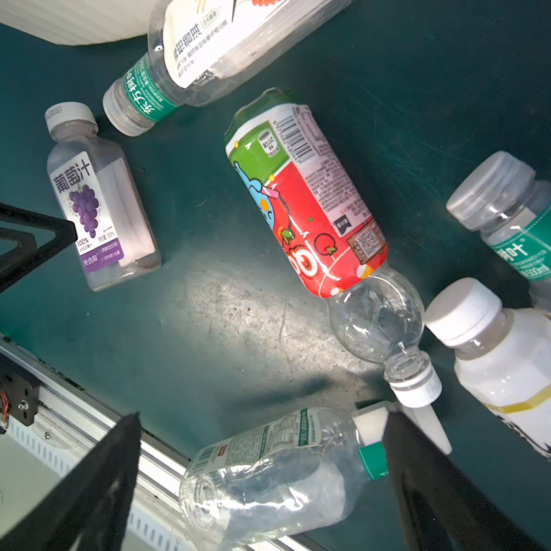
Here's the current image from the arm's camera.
Q1. Is the white cap @ [462, 311] left or right of the robot hand? Tell me briefly.
A1. From what I can see, right.

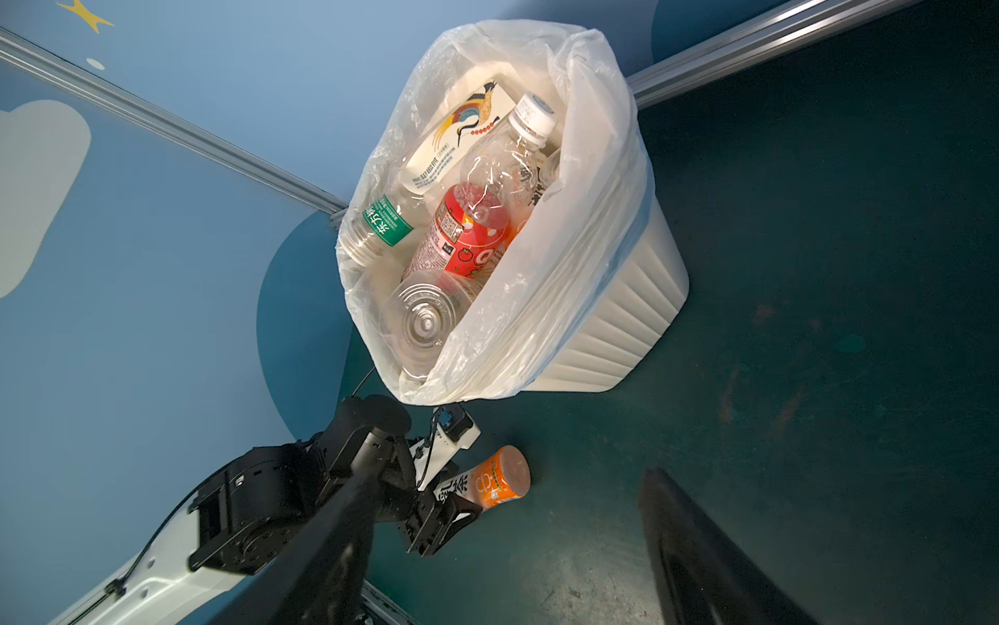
Q2. Is the white bag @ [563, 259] left or right of the robot hand? Tell me briefly.
A2. From what I can see, right.

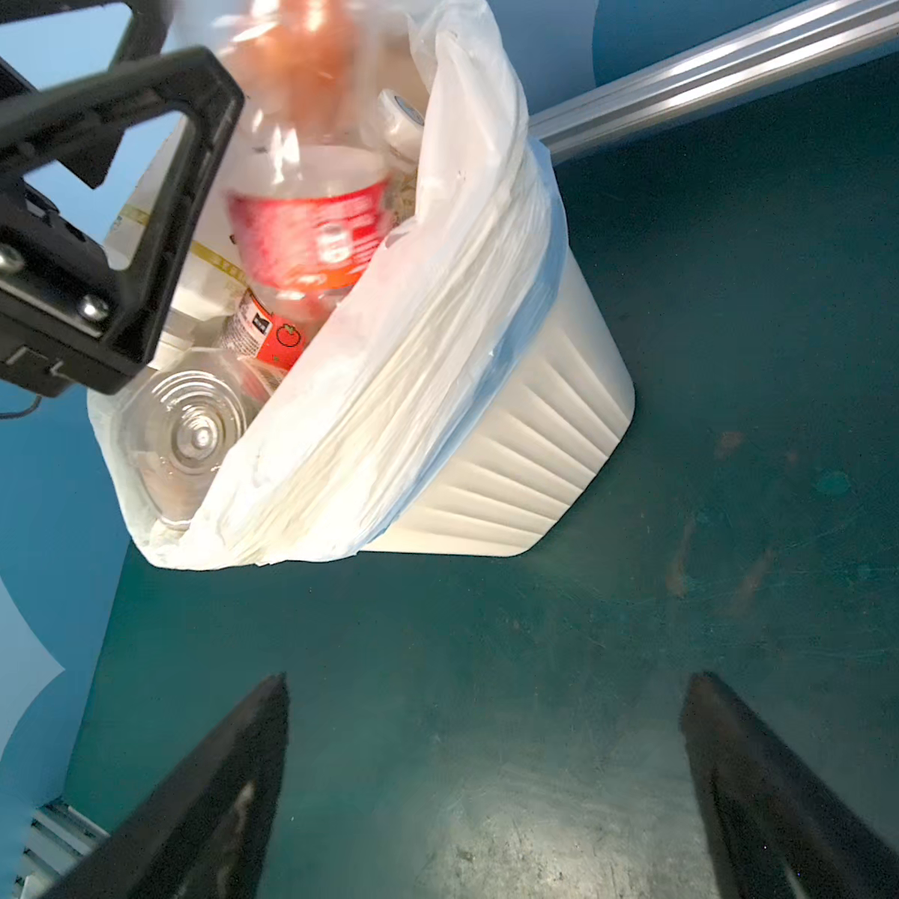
Q3. Is the white bag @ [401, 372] left or right of the robot hand? Tell me briefly.
A3. From what I can see, left.

